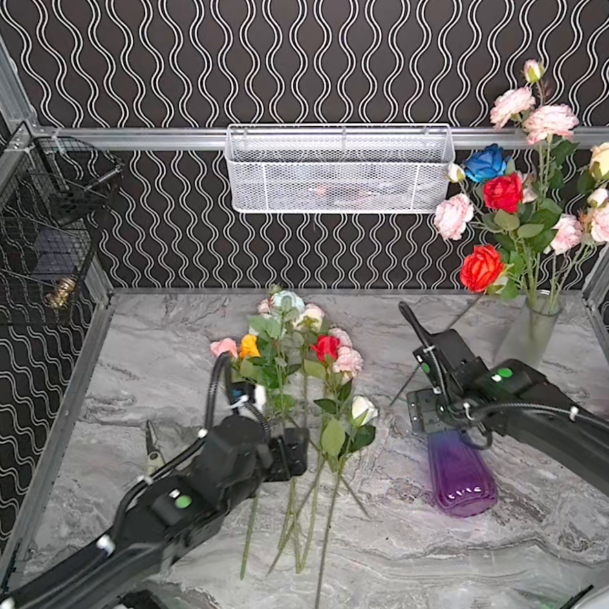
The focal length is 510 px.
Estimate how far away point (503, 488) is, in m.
0.923
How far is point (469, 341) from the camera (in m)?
1.127
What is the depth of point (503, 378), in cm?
59.3
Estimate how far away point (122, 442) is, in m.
0.983
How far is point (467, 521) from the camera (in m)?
0.888
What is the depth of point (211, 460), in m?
0.596
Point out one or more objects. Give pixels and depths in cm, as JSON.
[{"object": "frosted clear glass vase", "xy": [543, 307], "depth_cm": 95.5}]
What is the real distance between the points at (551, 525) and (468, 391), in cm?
43.6
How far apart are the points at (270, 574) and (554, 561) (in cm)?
46.8
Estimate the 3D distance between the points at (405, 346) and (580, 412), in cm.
59.4
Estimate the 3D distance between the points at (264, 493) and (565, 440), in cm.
55.2
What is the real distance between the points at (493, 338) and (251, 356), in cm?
54.3
